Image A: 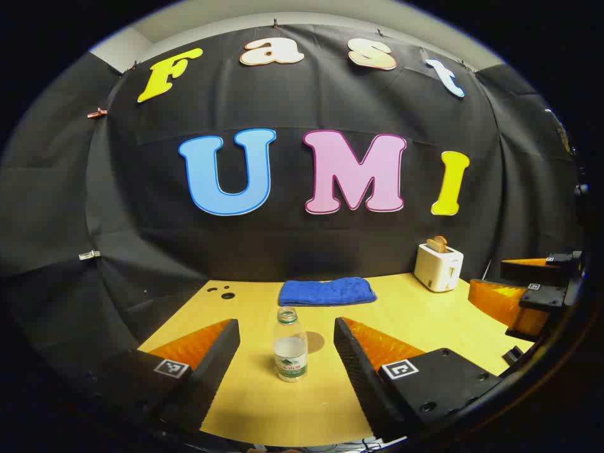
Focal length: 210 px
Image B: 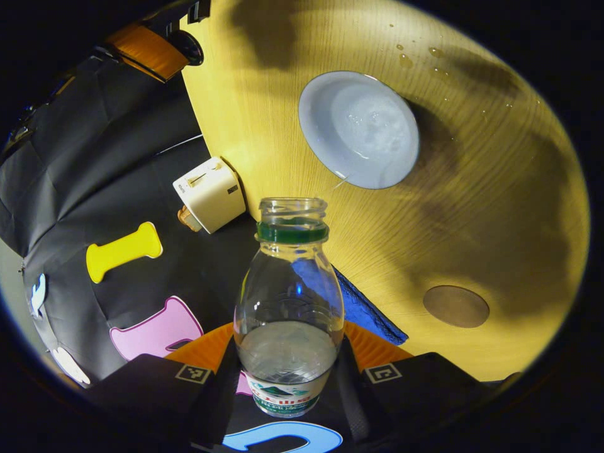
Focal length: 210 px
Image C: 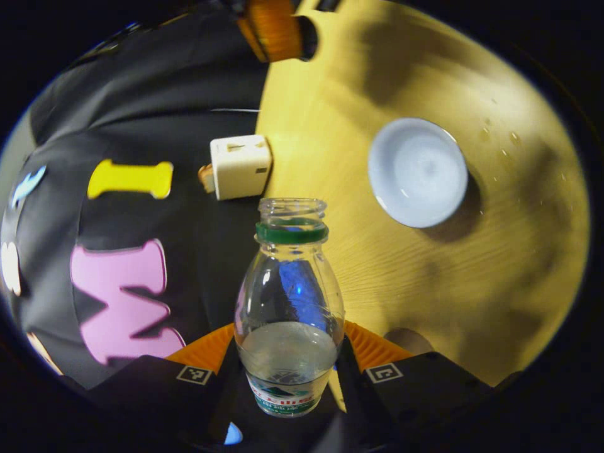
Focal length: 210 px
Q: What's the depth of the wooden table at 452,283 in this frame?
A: 121mm
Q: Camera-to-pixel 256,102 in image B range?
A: 212mm
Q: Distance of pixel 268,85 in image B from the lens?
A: 166mm
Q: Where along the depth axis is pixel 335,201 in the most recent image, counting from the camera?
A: 292mm
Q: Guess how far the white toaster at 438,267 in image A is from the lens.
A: 627mm
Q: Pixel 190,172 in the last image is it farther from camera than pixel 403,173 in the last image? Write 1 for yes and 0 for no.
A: 1
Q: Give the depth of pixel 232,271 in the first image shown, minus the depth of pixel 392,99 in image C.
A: 615mm
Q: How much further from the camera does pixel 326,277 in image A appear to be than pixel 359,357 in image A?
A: 697mm
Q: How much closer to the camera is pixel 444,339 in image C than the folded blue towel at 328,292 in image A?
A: 577mm
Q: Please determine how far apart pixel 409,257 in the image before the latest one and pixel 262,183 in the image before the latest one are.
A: 331mm
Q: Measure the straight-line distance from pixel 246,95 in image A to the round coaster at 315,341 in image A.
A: 874mm
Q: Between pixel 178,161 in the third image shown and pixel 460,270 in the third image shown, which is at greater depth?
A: pixel 178,161 in the third image shown
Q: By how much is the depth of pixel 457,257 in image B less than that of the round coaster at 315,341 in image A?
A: 333mm
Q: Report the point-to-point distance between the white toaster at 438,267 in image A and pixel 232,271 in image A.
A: 798mm
